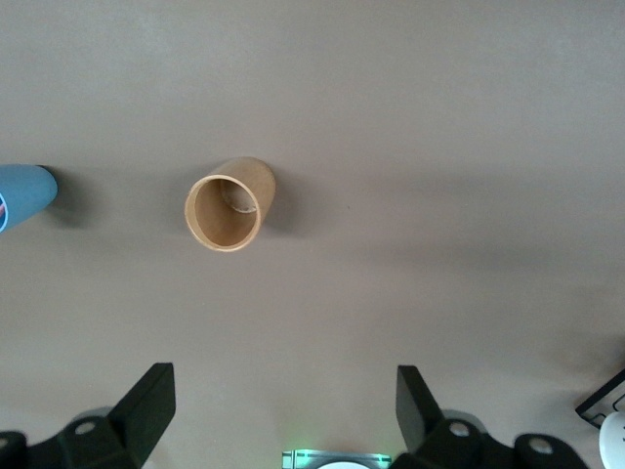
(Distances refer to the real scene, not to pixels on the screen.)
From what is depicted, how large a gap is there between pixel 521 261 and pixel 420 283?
5.72 inches

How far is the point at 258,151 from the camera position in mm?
489

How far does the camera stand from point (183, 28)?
441 millimetres

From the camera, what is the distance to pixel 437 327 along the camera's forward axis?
57.5 cm

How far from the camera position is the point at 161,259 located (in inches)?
21.50

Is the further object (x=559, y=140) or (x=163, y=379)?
(x=559, y=140)

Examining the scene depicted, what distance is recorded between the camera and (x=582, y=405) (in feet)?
2.014

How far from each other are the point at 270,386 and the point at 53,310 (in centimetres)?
36.2

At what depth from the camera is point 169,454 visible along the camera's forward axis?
683mm

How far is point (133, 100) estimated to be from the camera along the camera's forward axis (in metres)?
0.471

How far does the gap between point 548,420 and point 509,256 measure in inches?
12.74

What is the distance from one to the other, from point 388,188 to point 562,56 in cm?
25.3

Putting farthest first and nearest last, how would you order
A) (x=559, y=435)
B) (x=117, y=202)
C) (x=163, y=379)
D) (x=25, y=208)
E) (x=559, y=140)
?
(x=559, y=435)
(x=117, y=202)
(x=559, y=140)
(x=25, y=208)
(x=163, y=379)

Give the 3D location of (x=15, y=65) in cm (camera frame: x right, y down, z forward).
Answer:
(-36.8, -20.9, 46.0)

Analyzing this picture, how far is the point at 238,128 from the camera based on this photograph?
48.0 centimetres

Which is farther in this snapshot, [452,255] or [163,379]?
[452,255]

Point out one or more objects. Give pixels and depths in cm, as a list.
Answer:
- blue cup (23,195): 44.0 cm

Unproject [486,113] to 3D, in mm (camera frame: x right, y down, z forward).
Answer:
(213, -152, 466)
